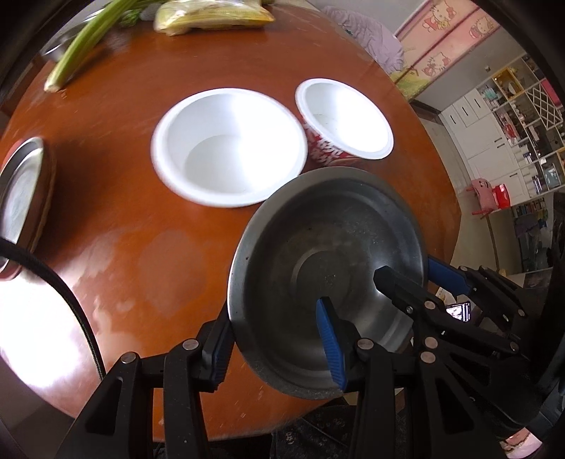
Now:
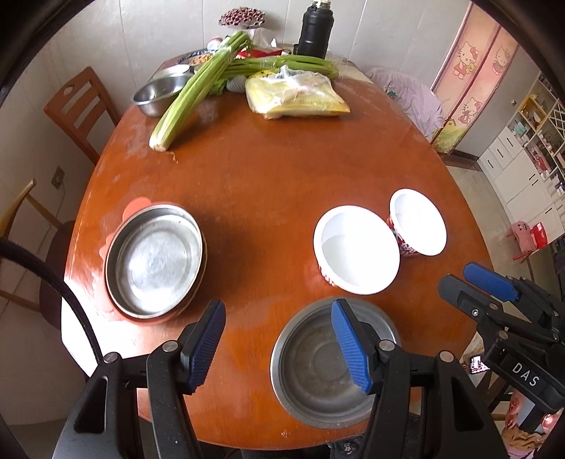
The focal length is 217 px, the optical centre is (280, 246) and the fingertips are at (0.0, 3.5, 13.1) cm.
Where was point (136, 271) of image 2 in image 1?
[7, 220]
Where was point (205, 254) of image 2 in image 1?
[49, 185]
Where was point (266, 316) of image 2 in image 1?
[112, 253]
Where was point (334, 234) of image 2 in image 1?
[212, 135]
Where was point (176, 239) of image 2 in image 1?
[34, 174]
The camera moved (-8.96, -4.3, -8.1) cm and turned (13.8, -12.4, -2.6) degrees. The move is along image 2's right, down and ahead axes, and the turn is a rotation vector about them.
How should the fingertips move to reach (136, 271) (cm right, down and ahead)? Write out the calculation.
Match in image 1: (7, 220)
Lens distortion: too large to triangulate
Estimated depth ≈ 22.5 cm
Right of the camera ≈ -17.9 cm
Down from the camera ≈ 3.0 cm
Offset = (right, down, depth) - fingertips = (-17.9, 3.0, 22.5) - (0.0, 3.5, 13.1) = (-17.9, -0.5, 9.4) cm
Between the fingers? no
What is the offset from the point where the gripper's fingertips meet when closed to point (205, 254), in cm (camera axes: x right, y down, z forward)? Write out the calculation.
Match in image 1: (49, 185)
Lens distortion: too large to triangulate
Estimated depth ≈ 22.8 cm
Right of the camera ≈ -8.2 cm
Down from the camera ≈ 0.8 cm
Offset = (right, down, depth) - fingertips = (-8.2, 0.8, 22.8) - (0.0, 3.5, 13.1) = (-8.2, -2.7, 9.7) cm
Between the fingers? no
